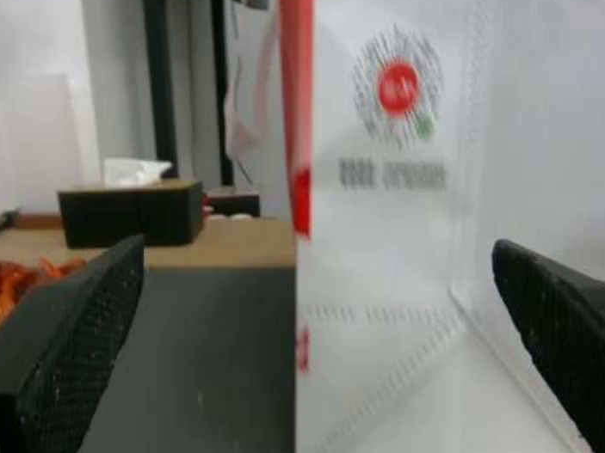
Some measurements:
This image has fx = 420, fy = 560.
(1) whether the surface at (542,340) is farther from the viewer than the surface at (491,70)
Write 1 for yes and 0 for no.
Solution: 0
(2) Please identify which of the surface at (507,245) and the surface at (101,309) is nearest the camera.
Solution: The nearer one is the surface at (101,309).
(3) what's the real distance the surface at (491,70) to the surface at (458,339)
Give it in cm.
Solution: Roughly 11.0cm in a straight line.
